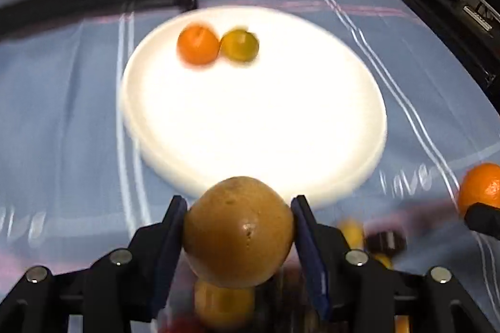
Operator: Would a stick that only spans the distance from the camera to the small orange seen at [196, 43] be long enough to touch the round tan-brown fruit seen at [238, 228] from the camera?
Robot: yes
Operator: Does the small orange seen at [196, 43] fail to be farther from the camera than the round tan-brown fruit seen at [238, 228]?
Robot: no
